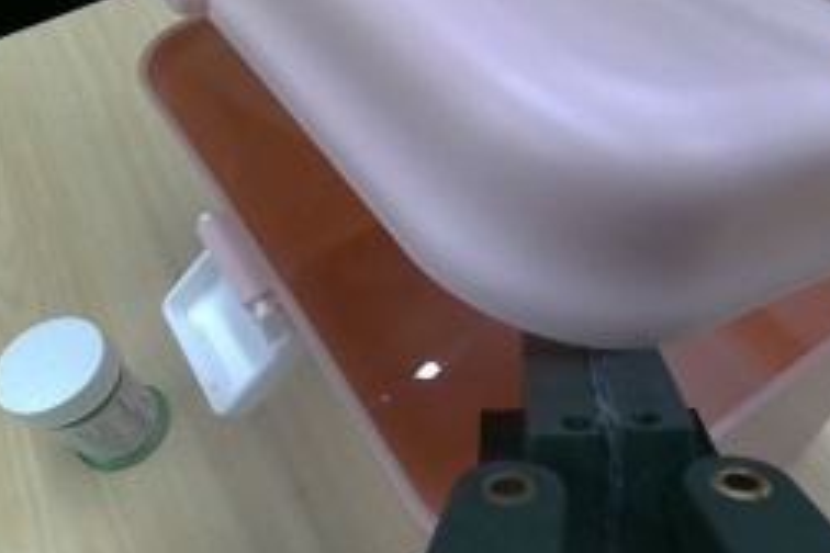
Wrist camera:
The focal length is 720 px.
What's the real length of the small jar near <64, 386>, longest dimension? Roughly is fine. Approximately 7 centimetres
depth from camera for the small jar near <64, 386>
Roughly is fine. Approximately 25 centimetres
